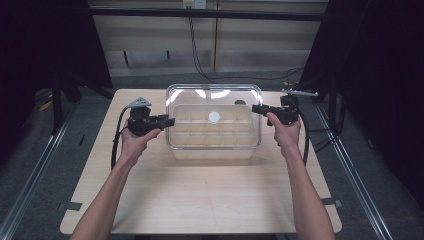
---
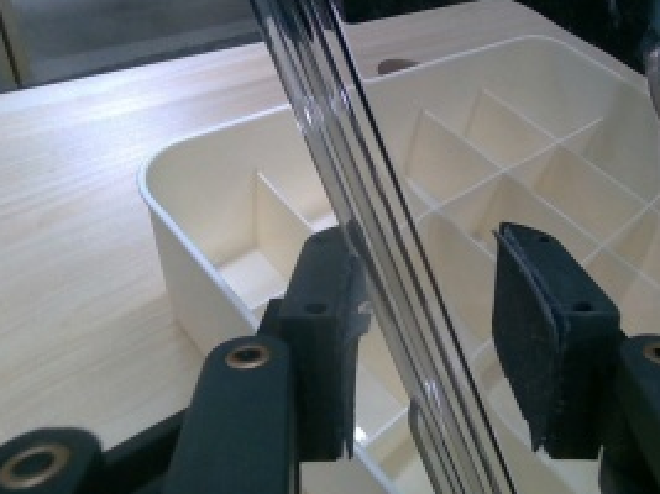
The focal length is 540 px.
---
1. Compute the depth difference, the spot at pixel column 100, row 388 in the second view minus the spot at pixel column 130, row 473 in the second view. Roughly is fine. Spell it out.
sixteen centimetres
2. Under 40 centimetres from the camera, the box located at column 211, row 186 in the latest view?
yes
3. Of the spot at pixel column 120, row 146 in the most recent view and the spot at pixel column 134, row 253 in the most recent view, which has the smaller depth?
the spot at pixel column 134, row 253 in the most recent view
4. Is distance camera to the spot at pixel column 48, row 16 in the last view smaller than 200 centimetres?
yes
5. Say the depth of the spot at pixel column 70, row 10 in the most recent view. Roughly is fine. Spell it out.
one hundred sixty-one centimetres
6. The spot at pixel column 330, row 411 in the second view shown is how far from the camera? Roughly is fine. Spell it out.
seven centimetres
